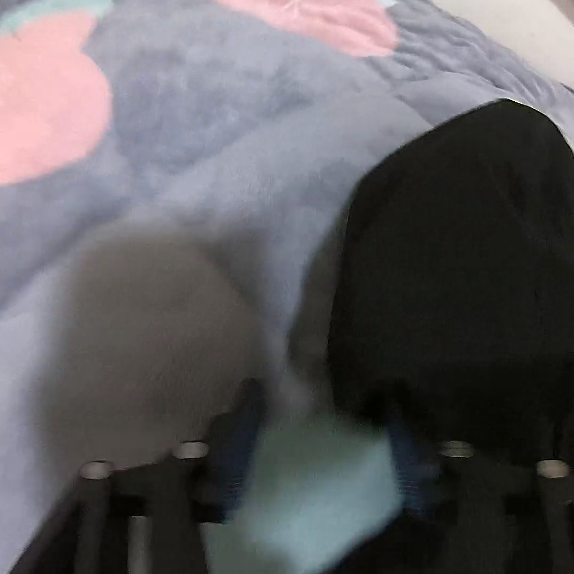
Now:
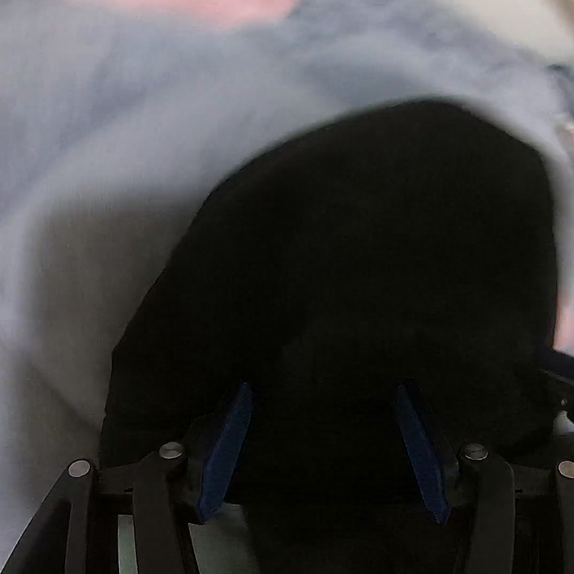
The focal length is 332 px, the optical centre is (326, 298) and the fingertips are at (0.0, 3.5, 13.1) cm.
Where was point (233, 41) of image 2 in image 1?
[355, 68]
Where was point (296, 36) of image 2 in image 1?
[399, 71]
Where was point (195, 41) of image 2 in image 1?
[325, 64]
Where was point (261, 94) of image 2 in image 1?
[380, 119]
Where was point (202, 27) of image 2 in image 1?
[330, 52]
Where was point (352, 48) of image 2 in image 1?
[440, 86]
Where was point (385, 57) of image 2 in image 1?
[465, 95]
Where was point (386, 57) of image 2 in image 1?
[466, 94]
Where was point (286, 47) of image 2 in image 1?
[394, 80]
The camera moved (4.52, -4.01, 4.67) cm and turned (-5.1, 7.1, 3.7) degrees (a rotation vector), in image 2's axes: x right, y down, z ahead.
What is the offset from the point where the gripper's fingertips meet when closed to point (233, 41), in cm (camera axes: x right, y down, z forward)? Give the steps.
Same point in image 1: (355, 68)
Lens distortion: too large to triangulate
Depth ≈ 15.5 cm
Right of the camera ≈ -5.8 cm
Down from the camera ≈ -16.0 cm
Offset = (right, down, depth) − fingertips = (-5.8, -16.0, 15.5) − (0.0, 3.5, 13.1) = (-5.8, -19.5, 2.4) cm
Is that point where the fingertips would close? no
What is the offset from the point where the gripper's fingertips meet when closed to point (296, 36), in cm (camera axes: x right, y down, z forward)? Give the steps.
Same point in image 1: (399, 71)
Lens distortion: too large to triangulate
Depth ≈ 18.3 cm
Right of the camera ≈ -2.1 cm
Down from the camera ≈ -18.9 cm
Offset = (right, down, depth) − fingertips = (-2.1, -18.9, 18.3) − (0.0, 3.5, 13.1) = (-2.1, -22.4, 5.2) cm
Is that point where the fingertips would close? no
